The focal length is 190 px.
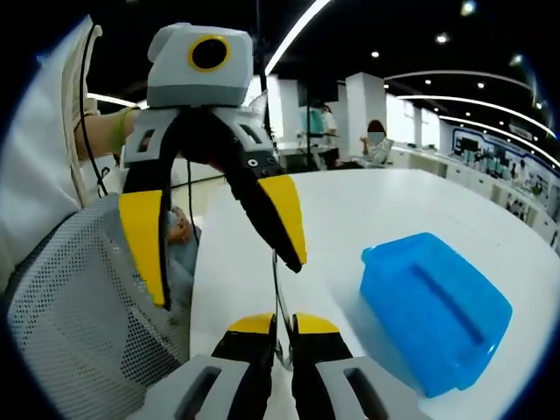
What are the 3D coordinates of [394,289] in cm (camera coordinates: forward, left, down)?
(12.6, -9.3, 5.3)

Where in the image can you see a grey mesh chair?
[80, 297]

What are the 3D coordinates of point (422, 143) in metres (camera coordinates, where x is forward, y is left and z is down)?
(4.270, -4.533, -2.656)

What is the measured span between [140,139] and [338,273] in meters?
0.23

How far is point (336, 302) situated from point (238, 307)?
105mm

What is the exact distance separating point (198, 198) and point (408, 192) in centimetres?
313.3

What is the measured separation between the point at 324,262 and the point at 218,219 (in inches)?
9.70

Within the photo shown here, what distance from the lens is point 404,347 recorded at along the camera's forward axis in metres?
0.11

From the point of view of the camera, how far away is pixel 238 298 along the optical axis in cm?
19.2

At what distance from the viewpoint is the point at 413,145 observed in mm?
4214

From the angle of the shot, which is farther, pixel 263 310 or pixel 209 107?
pixel 263 310

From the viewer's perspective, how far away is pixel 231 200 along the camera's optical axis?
477 millimetres

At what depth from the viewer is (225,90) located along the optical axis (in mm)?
96

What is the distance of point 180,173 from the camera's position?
12.398ft

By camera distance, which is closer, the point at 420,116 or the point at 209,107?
the point at 209,107

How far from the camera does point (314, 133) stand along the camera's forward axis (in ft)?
5.43

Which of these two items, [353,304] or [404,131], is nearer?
[353,304]

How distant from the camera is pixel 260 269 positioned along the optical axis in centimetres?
23.5

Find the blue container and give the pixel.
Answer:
(433, 305)
